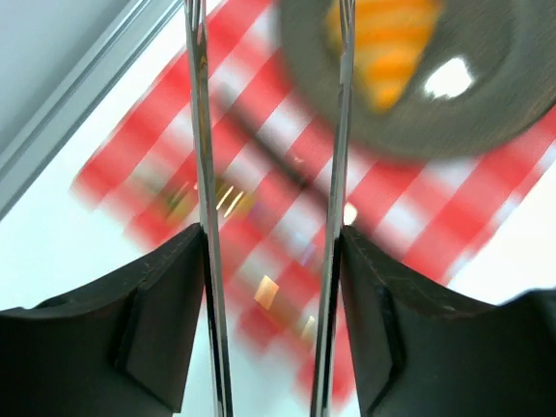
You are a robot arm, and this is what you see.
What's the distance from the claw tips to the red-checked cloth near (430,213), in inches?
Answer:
approx. 7.9 inches
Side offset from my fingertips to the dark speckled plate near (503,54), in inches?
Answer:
right 7.2 inches
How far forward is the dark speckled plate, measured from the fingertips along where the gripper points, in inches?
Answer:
approx. 7.7 inches
